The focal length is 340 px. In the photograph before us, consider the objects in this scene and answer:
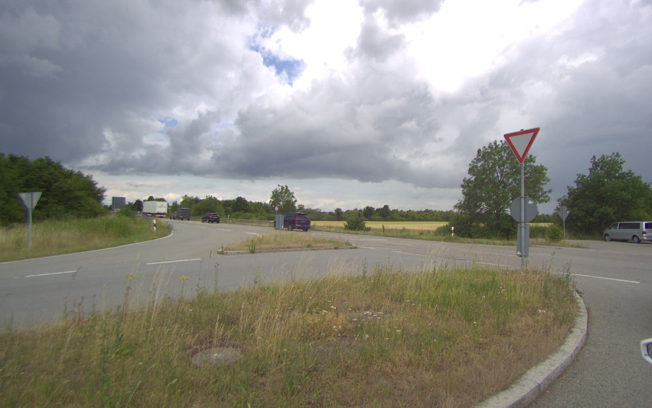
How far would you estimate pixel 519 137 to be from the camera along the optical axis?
25.6ft

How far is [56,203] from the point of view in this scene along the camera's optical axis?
2972 centimetres

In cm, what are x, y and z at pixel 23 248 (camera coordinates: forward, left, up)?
(1240, 1101, -154)

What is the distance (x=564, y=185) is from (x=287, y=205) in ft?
125

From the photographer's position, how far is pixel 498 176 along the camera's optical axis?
102 ft

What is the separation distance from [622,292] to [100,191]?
137 ft

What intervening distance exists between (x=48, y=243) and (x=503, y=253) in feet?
62.9

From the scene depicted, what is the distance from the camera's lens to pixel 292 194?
186 ft

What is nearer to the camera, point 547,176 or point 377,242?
point 377,242

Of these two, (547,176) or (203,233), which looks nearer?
(203,233)

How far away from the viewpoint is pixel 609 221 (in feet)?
138

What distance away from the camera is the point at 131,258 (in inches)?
403

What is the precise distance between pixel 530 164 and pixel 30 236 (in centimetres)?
3421

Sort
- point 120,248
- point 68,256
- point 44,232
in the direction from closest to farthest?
point 68,256
point 120,248
point 44,232

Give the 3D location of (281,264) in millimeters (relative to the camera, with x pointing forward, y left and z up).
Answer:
(9485, 1234, -1616)

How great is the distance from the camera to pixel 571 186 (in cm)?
3914

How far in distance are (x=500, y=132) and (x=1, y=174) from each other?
31.9 metres

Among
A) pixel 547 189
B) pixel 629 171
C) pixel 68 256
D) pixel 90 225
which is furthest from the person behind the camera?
pixel 629 171

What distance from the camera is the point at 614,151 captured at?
124ft

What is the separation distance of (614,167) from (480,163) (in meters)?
18.6

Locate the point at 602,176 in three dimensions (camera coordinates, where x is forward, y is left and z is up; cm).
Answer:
(3798, -3109, 292)

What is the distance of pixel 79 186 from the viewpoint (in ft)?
113

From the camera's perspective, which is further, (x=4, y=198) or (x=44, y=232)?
(x=4, y=198)
